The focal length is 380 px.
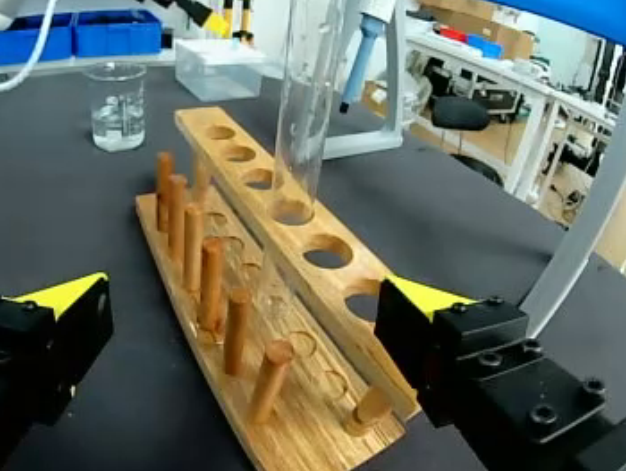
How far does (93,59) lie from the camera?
132.7cm

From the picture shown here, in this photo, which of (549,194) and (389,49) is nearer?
(389,49)

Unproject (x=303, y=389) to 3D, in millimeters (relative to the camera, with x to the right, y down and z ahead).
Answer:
(-2, 79, 181)

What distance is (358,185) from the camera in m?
0.378

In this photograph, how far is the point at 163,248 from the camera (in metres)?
0.238

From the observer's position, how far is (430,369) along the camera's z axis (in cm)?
8.5

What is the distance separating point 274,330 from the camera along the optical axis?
0.207m

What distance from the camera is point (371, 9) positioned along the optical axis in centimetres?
27.0

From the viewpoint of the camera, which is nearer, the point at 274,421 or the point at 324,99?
the point at 324,99

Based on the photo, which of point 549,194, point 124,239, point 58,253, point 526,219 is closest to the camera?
point 58,253

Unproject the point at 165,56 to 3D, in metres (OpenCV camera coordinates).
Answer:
(-0.684, -0.826, 1.523)

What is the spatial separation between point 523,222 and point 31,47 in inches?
70.37

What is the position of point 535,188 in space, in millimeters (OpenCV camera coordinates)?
(1547, -220, 2272)

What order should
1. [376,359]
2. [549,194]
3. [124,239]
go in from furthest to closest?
1. [549,194]
2. [124,239]
3. [376,359]

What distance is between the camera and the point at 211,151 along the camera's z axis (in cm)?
20.7

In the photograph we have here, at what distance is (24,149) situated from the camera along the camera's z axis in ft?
1.022

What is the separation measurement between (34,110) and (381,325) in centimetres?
51.3

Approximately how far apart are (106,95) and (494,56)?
2.107m

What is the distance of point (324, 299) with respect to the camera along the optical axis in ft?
0.450

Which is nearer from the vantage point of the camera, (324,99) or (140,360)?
(324,99)

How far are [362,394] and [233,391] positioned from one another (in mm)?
64

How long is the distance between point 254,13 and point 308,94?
2481 mm

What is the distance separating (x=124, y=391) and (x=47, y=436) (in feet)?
0.164
